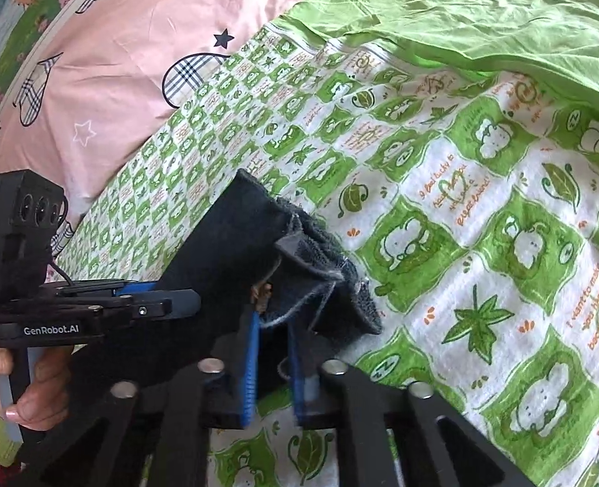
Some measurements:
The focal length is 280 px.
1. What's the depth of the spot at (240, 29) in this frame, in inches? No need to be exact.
18 in
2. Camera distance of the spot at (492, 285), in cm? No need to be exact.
9 cm
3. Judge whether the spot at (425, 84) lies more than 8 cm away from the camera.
yes
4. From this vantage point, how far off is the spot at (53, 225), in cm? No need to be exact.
16 cm
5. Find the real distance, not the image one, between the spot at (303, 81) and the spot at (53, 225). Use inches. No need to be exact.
12 in
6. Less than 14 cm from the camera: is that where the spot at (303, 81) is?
no
